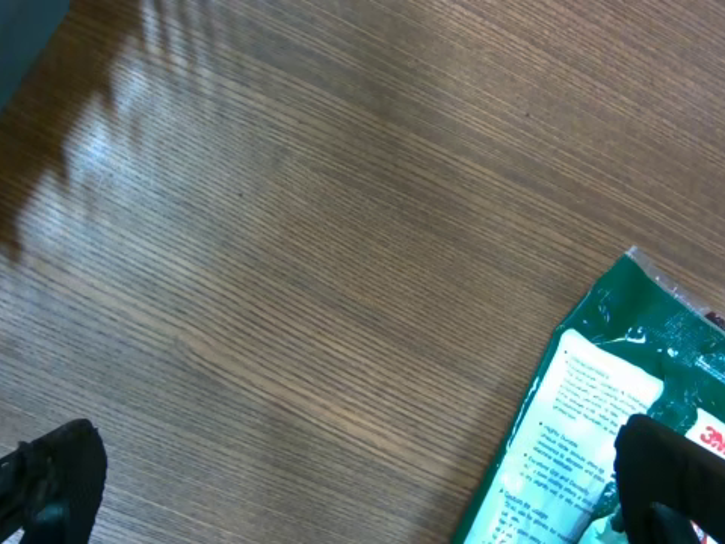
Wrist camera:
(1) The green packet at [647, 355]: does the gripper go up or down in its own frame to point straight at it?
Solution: down
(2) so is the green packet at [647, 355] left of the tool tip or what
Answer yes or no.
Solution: no
